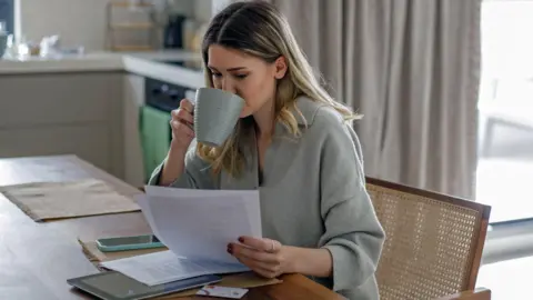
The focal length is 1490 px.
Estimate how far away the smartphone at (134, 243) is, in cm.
270.6
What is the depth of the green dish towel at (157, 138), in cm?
616.8
